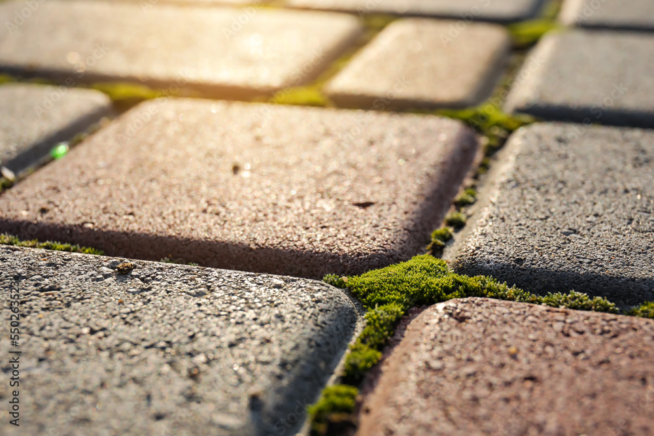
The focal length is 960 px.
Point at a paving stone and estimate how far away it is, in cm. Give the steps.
Location: (424, 67)
Endpoints: (327, 86), (509, 48)
Apparent size = sqrt((509 - 327)^2 + (86 - 48)^2) = 186 px
Real size ≈ 10.5 cm
Depth = focal length * real size / apparent size = 960 * 10.5 / 186 = 54.2 cm
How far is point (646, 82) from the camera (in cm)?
50.5
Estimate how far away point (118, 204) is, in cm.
41.2
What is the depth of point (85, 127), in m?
0.49
